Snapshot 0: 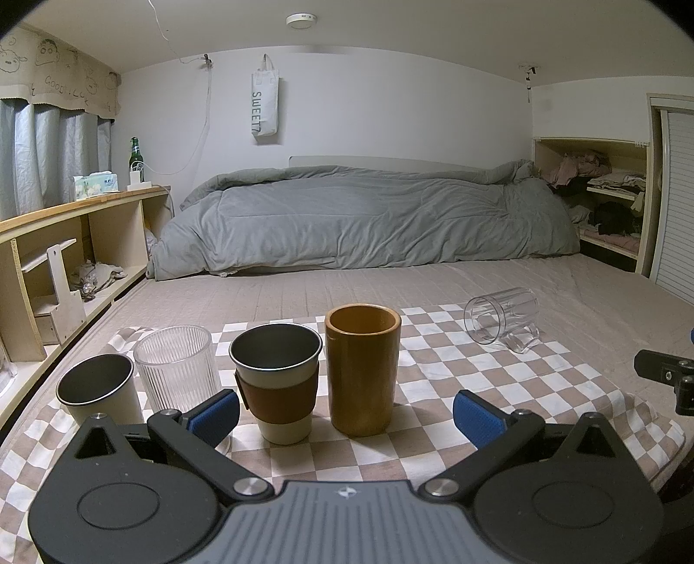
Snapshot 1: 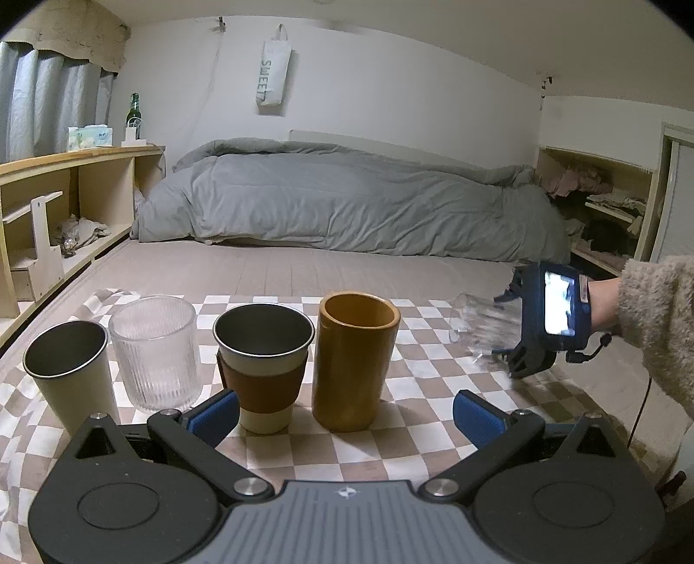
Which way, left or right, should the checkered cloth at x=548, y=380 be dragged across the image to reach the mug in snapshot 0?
left
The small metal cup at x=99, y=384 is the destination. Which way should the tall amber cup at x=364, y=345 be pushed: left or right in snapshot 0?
left
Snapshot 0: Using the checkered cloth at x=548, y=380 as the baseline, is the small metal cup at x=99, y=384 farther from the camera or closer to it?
closer
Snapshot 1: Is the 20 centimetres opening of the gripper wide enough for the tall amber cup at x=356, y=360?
yes
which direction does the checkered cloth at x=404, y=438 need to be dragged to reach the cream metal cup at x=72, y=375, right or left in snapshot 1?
left
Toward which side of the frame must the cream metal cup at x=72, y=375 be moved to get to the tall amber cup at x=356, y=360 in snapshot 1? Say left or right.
right
